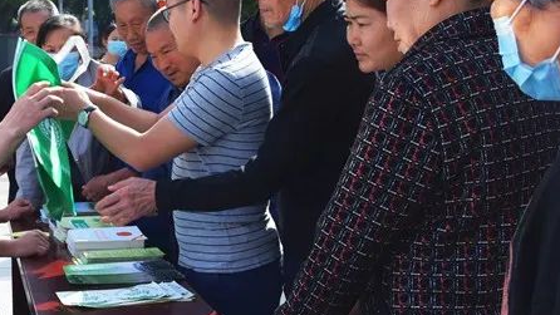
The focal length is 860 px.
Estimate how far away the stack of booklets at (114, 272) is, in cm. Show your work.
Opposite edges: (64, 276), (178, 272)
True size ~ 32.9 cm
Size in pixels = sqrt((178 - 64)**2 + (276 - 272)**2) = 114 px
Depth = focal length * true size / size in pixels = 860 * 32.9 / 114 = 248.2 cm
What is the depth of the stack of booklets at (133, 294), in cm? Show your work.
Opposite edges: (59, 302), (189, 290)
True size ~ 34.1 cm
Size in pixels = sqrt((189 - 59)**2 + (302 - 290)**2) = 131 px
Depth = focal length * true size / size in pixels = 860 * 34.1 / 131 = 223.9 cm
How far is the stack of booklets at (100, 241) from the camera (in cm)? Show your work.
Opposite edges: (65, 243), (144, 235)
True size ~ 24.4 cm
Size in pixels = sqrt((144 - 65)**2 + (243 - 235)**2) = 79 px
Depth = focal length * true size / size in pixels = 860 * 24.4 / 79 = 265.6 cm
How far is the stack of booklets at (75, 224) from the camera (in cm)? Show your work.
Opposite edges: (51, 234), (101, 217)
True size ~ 18.2 cm
Size in pixels = sqrt((101 - 51)**2 + (234 - 217)**2) = 53 px
Depth = focal length * true size / size in pixels = 860 * 18.2 / 53 = 295.3 cm
